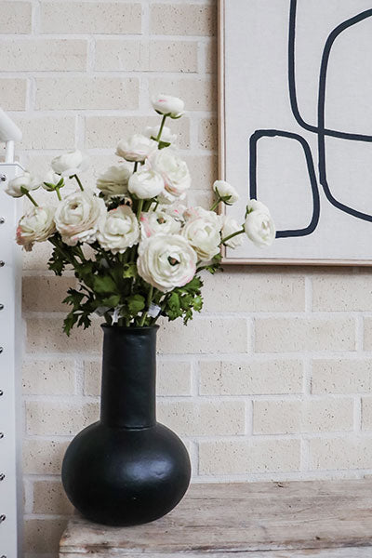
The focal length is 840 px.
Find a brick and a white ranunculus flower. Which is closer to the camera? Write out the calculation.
Brick: at (128, 127), depth ≈ 189.6 cm
White ranunculus flower: at (166, 261), depth ≈ 144.5 cm
Depths: 144.5 < 189.6
Answer: white ranunculus flower
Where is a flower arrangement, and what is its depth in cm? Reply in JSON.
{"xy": [135, 229], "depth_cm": 150.0}
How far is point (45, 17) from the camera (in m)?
1.897
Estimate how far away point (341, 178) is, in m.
1.915
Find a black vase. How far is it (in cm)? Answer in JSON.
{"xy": [127, 441], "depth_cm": 158.3}
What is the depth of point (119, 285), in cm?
159.0
